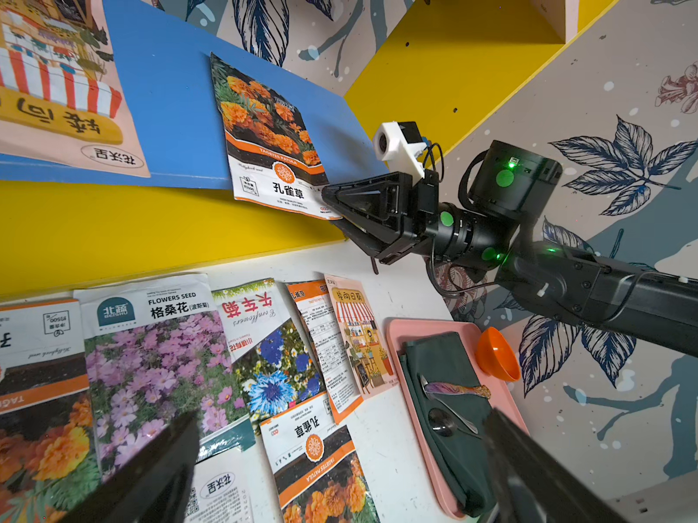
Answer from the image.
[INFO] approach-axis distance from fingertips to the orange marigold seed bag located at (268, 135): 25.4 centimeters
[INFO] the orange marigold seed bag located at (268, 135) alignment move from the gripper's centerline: 7.3 centimeters left and 5.5 centimeters up
